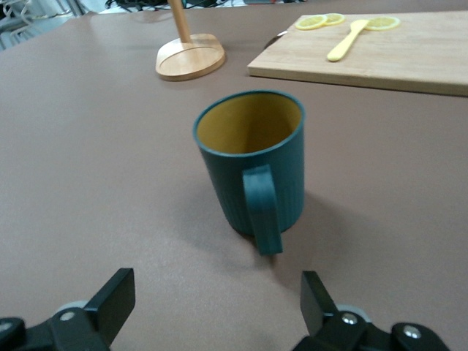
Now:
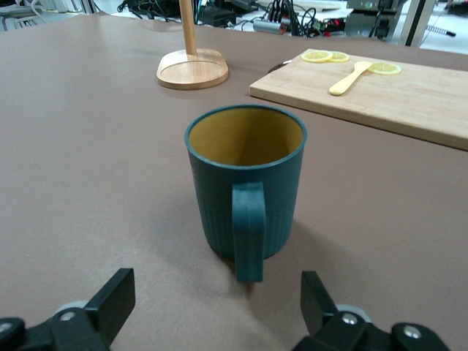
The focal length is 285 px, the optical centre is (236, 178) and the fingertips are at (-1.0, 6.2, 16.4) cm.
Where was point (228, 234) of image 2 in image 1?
[246, 214]
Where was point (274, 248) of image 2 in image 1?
[290, 221]
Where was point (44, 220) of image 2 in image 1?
[81, 224]
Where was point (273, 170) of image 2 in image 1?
[278, 151]
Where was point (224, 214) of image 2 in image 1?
[239, 197]
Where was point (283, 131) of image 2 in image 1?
[283, 111]
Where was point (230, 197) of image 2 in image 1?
[242, 183]
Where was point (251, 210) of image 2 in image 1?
[261, 192]
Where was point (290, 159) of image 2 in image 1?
[292, 139]
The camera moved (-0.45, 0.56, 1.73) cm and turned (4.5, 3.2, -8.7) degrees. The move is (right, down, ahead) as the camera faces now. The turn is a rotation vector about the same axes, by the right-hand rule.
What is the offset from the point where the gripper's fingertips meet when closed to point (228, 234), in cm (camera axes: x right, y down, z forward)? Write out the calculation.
Same point in image 1: (246, 214)
Lens distortion: small
With the camera's turn undone = (246, 214) rotated by (-4.5, -3.2, 8.7) degrees = (223, 237)
Parallax in x = 223 - 228 = -5 px, too small to triangulate
Estimated depth ~ 20.1 cm
Right of the camera = (x - centre x) * depth / focal length = (228 - 236) * 20.1 / 285 = -0.6 cm
Down from the camera = (y - centre y) * depth / focal length = (234 - 178) * 20.1 / 285 = 3.9 cm
Offset = (right, down, depth) - fingertips = (-0.6, 3.9, 20.1) - (-1.0, 6.2, 16.4) = (0.4, -2.3, 3.7) cm
Is that point where the fingertips would close? no
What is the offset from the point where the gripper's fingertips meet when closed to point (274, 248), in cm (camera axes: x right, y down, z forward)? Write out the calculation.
Same point in image 1: (290, 221)
Lens distortion: small
With the camera's turn undone = (290, 221) rotated by (-4.5, -3.2, 8.7) degrees = (266, 250)
Parallax in x = 266 - 274 = -8 px, too small to triangulate
Estimated depth ~ 22.2 cm
Right of the camera = (x - centre x) * depth / focal length = (274 - 236) * 22.2 / 285 = 3.0 cm
Down from the camera = (y - centre y) * depth / focal length = (248 - 178) * 22.2 / 285 = 5.5 cm
Offset = (right, down, depth) - fingertips = (3.0, 5.5, 22.2) - (-1.0, 6.2, 16.4) = (4.0, -0.7, 5.8) cm
Is that point where the fingertips would close? no
